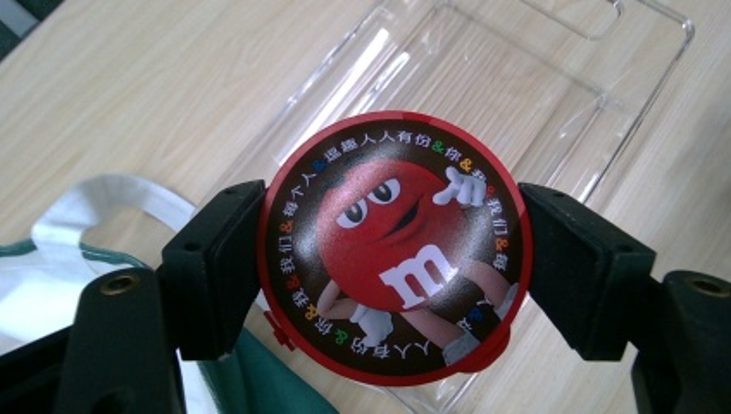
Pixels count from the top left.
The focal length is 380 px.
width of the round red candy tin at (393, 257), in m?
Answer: 0.058
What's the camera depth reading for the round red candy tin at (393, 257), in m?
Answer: 0.078
